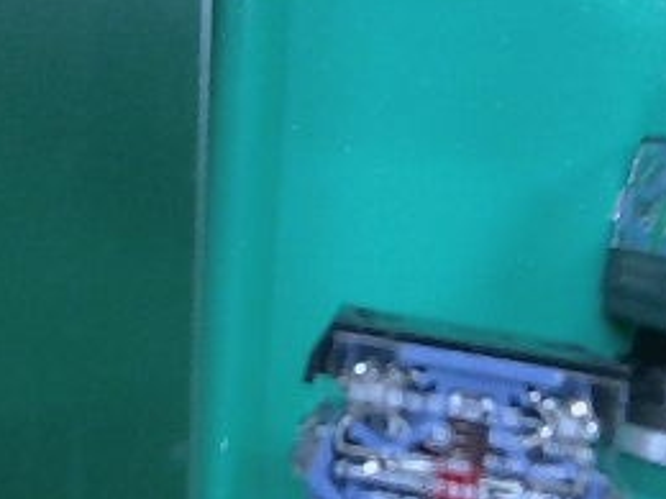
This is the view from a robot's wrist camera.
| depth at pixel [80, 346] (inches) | 7.0 |
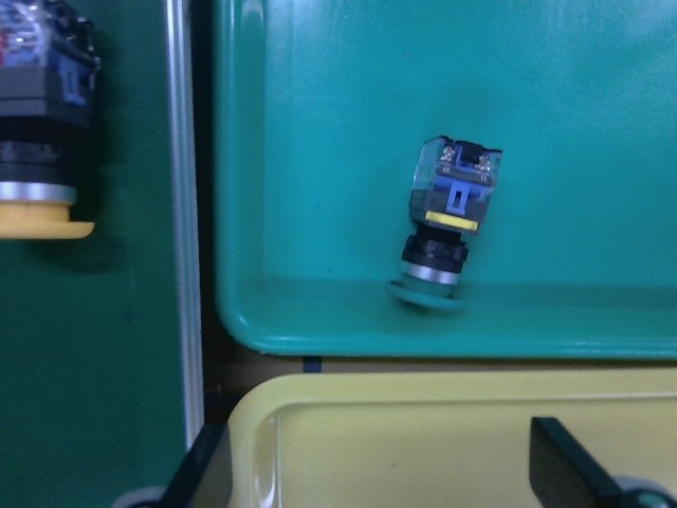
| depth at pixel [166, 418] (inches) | 7.5 |
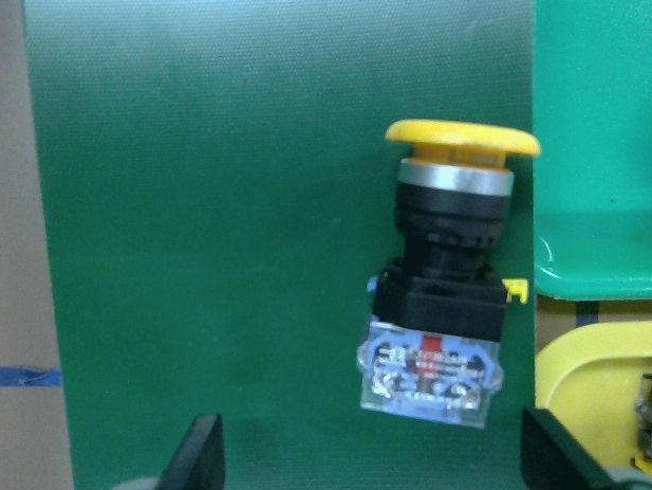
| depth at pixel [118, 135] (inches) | 6.0 |
